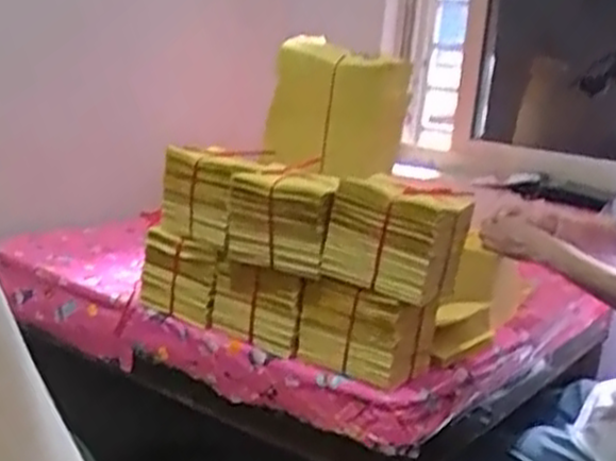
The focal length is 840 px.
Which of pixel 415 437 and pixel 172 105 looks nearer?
pixel 415 437

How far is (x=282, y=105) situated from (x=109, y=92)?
1.963ft

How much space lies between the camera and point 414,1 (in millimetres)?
2341

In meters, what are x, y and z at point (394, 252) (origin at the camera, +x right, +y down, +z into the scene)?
(0.119, 0.030, 1.166)

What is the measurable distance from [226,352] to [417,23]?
4.436ft

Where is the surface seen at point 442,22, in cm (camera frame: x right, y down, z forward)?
(37.2, -57.7, 234.9)

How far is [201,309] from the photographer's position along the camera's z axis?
1405 millimetres

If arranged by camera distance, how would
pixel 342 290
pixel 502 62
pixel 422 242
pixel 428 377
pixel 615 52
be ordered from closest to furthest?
pixel 422 242 → pixel 342 290 → pixel 428 377 → pixel 615 52 → pixel 502 62

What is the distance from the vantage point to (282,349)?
51.66 inches

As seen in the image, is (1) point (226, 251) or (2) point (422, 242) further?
(1) point (226, 251)

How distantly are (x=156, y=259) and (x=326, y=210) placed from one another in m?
0.371

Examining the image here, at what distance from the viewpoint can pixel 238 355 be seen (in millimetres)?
1361

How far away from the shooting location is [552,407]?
1777 mm

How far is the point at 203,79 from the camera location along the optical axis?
77.99 inches

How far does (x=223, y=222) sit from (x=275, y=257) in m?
0.111

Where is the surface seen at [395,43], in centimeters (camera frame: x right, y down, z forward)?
(24.1, -52.0, 233.8)

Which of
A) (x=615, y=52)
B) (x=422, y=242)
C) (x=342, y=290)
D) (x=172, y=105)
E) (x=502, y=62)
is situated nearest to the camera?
(x=422, y=242)

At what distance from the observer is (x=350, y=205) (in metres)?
1.220

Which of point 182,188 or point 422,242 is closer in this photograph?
point 422,242

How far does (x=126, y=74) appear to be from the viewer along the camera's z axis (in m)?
2.140

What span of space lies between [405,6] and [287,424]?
4.618 ft

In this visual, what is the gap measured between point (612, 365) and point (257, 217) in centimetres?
99.5

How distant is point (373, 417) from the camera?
122.7cm
